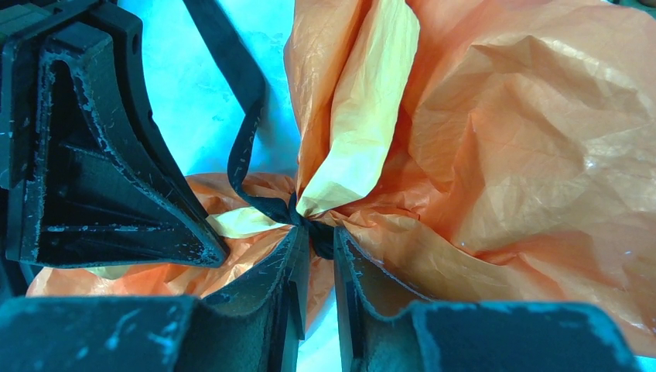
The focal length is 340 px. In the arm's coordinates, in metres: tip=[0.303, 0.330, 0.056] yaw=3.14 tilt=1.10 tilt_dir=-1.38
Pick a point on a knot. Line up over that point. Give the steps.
Knot: at (322, 232)
Spot straight below the gripper: (321, 234)
Offset right in the picture ≈ 0.000 m
Offset up in the picture ≈ 0.001 m
Picture right, in the arm's axes = (cos(yaw), sin(yaw)) = (cos(3.14), sin(3.14)) = (-1.000, 0.002)
Picture up, in the arm's axes = (-sin(yaw), cos(yaw)) = (-0.002, -1.000)
Move = offset right × picture right + offset up × picture up = 0.000 × (-1.000, 0.002) + 0.001 × (-0.002, -1.000) = (0.000, -0.001) m
Target = tip + move = (0.303, 0.330) + (0.000, -0.001) = (0.303, 0.329) m
Length of the move = √(0.000² + (-0.001)²) = 0.001 m
Lined up already (within 0.02 m)? 0.001 < 0.02, so yes
